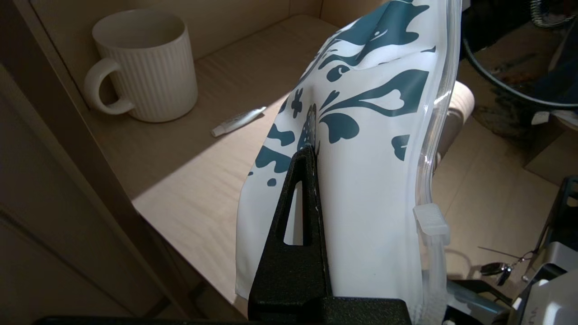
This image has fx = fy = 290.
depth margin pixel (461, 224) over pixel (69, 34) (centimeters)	86.7
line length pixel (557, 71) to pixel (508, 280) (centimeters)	103.9
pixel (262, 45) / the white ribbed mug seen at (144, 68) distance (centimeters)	22.8
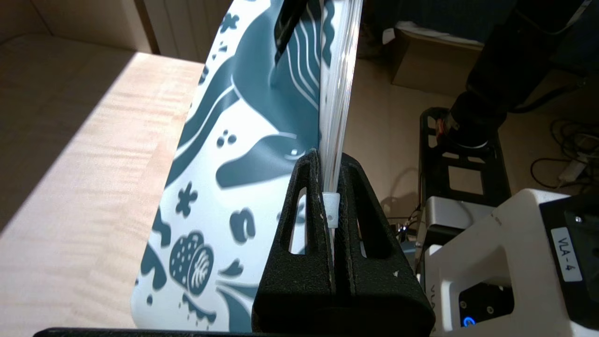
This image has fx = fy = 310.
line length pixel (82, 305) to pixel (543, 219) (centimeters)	36.0
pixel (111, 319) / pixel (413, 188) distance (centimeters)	114.3
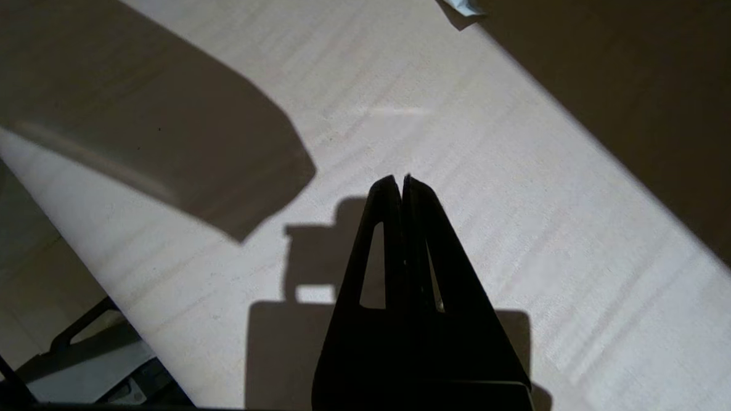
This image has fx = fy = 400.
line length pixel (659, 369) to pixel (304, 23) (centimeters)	20.7
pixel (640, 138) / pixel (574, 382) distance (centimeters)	10.5
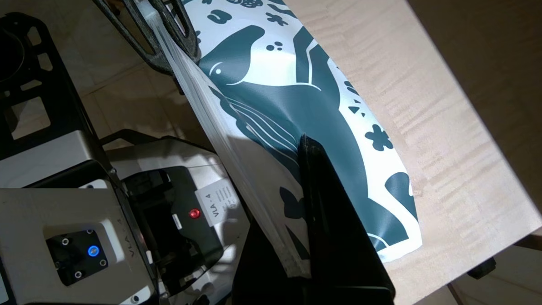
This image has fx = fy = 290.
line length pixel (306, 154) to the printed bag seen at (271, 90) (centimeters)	4.0
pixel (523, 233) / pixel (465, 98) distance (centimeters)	14.2
